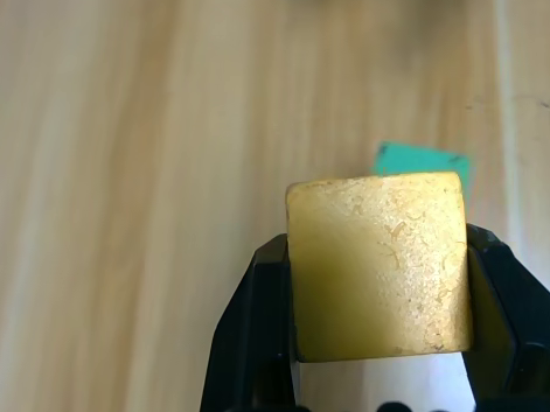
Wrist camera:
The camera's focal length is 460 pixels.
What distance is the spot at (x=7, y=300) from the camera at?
29.5 cm, roughly.
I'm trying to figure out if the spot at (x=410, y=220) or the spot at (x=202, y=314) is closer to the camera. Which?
The spot at (x=410, y=220) sits closer.
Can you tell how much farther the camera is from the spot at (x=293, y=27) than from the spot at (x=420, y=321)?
Roughly 22.1 cm farther from the camera.
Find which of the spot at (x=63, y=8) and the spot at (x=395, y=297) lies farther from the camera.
It would be the spot at (x=63, y=8).
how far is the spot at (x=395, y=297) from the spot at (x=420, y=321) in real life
~0.8 cm
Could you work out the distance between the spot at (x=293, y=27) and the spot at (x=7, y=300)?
Somewhere around 25.6 cm.
